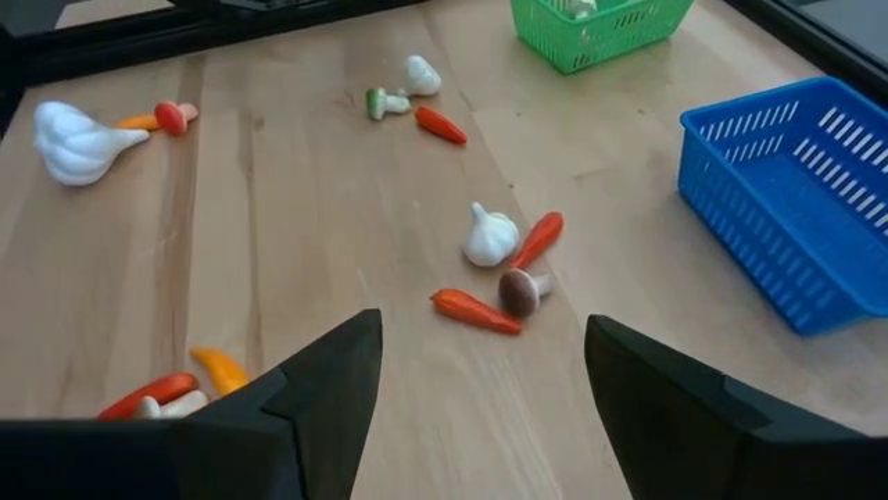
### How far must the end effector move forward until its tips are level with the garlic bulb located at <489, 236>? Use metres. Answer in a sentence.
To be level with the garlic bulb located at <489, 236>, the gripper must still advance 0.17 metres.

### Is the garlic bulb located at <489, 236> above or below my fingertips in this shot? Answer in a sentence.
The garlic bulb located at <489, 236> appears above the fingertips in the shot.

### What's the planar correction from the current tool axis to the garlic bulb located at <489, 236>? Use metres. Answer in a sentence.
To center the garlic bulb located at <489, 236> on the tool axis, the gripper moves 0.02 metres to the right and 0.03 metres down.

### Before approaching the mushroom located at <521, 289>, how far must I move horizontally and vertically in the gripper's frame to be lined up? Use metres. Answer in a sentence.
The sideways and vertical offset from the gripper's axis to the mushroom located at <521, 289> is 0.03 metres to the right and 0.06 metres down.

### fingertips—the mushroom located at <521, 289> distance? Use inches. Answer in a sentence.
The mushroom located at <521, 289> is located 6 inches from the end effector's fingertips.

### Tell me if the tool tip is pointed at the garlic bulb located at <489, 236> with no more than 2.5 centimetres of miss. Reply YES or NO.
NO.

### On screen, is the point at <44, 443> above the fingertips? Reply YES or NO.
NO.

